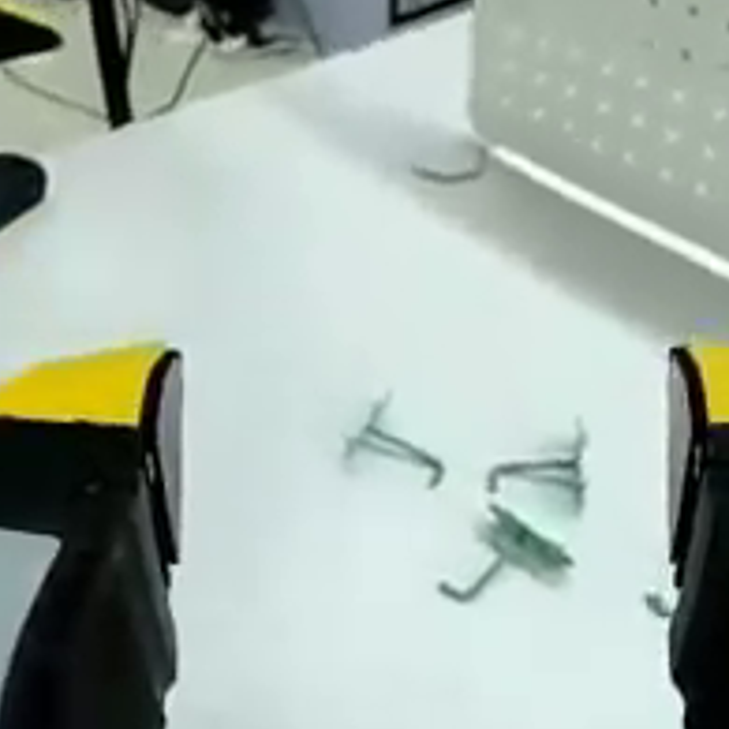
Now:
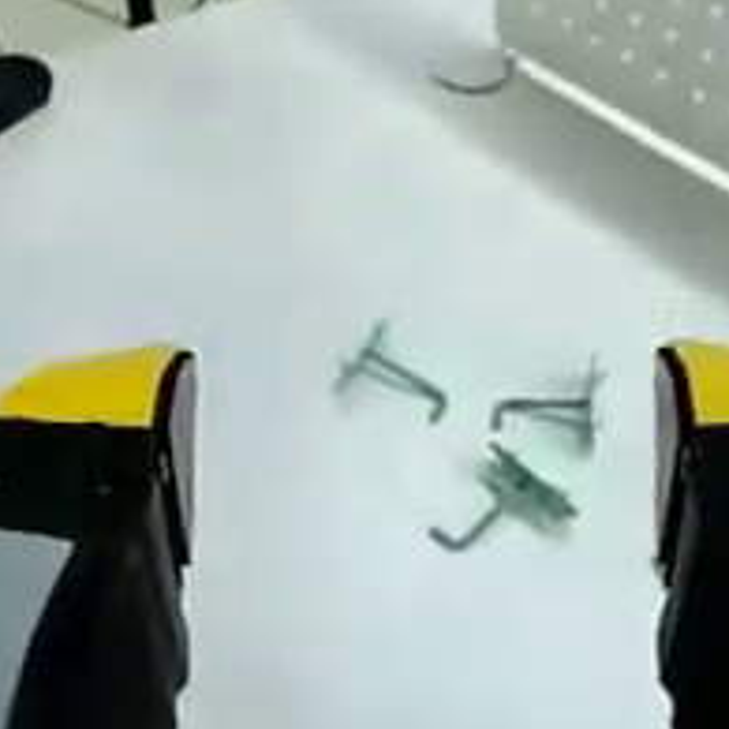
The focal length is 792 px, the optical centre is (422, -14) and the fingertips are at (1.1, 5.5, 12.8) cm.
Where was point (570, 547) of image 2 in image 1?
[567, 593]
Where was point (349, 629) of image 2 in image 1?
[369, 676]
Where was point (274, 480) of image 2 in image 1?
[289, 545]
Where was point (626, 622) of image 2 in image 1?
[625, 657]
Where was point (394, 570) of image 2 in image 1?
[404, 620]
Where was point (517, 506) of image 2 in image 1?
[517, 559]
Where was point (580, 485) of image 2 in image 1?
[574, 537]
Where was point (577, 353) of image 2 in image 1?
[564, 418]
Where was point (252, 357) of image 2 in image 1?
[259, 429]
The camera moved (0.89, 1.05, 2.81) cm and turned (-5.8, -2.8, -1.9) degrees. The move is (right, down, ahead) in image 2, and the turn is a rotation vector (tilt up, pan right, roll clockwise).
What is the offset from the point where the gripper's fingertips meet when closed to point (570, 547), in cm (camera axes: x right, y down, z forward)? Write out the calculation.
Same point in image 1: (567, 593)
Lens distortion: too large to triangulate
Depth ≈ 23.1 cm
Right of the camera ≈ 5.3 cm
Down from the camera ≈ 20.4 cm
From the fingertips = (right, down, depth) - fingertips = (5.3, 20.4, 23.1) - (1.1, 5.5, 12.8) = (4.2, 14.9, 10.3) cm
Between the fingers? no
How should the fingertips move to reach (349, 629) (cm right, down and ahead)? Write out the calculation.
Same point in image 1: (369, 676)
Lens distortion: too large to triangulate
Depth ≈ 19.9 cm
Right of the camera ≈ -2.5 cm
Down from the camera ≈ 21.6 cm
From the fingertips = (right, down, depth) - fingertips = (-2.5, 21.6, 19.9) - (1.1, 5.5, 12.8) = (-3.6, 16.1, 7.1) cm
Between the fingers? no
